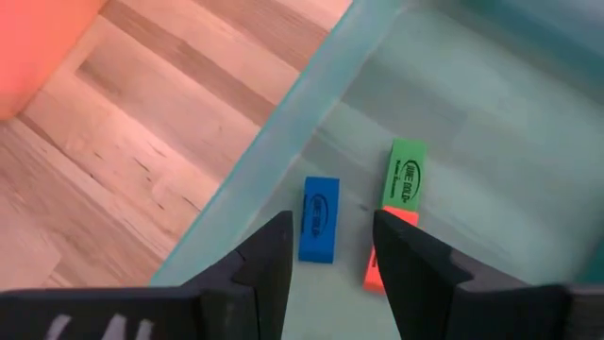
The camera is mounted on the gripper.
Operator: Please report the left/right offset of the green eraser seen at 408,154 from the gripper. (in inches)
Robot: For the green eraser seen at 408,154: 1.9 inches to the right.
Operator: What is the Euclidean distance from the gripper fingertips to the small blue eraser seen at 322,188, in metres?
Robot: Close to 0.069 metres.
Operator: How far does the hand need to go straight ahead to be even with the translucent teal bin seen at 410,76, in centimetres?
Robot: Close to 10.5 centimetres.
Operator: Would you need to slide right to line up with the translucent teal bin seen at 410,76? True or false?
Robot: true
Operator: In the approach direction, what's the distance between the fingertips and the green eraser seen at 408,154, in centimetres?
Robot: That'd be 7.5 centimetres.
